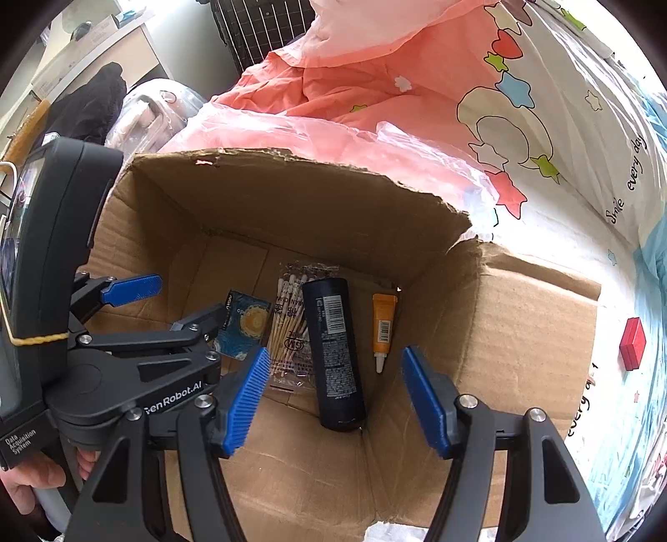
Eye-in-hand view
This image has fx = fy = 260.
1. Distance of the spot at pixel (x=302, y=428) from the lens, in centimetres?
19.5 centimetres
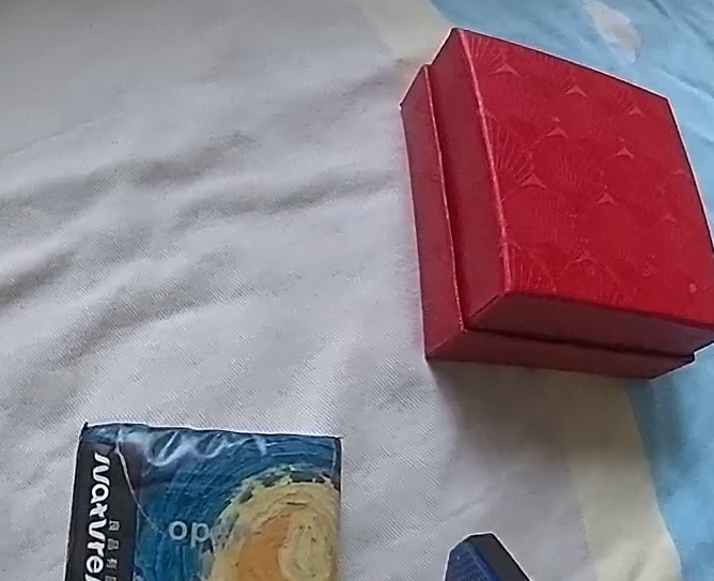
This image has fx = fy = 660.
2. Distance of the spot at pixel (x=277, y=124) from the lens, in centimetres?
15.6 centimetres
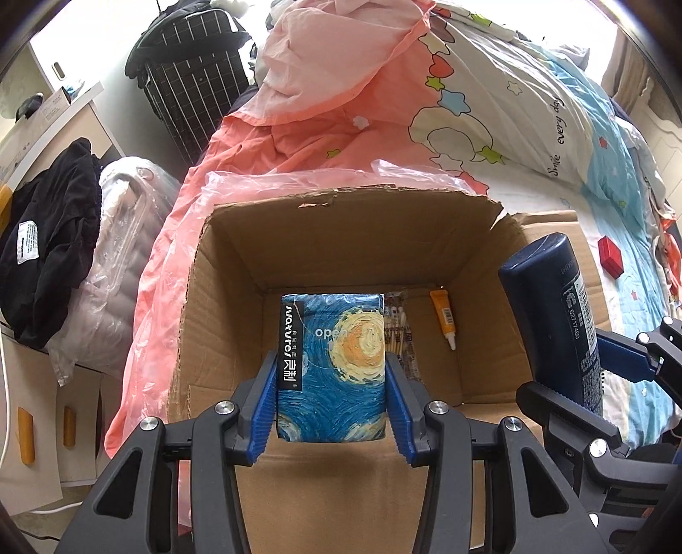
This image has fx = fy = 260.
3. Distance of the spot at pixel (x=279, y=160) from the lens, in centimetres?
41.6 centimetres
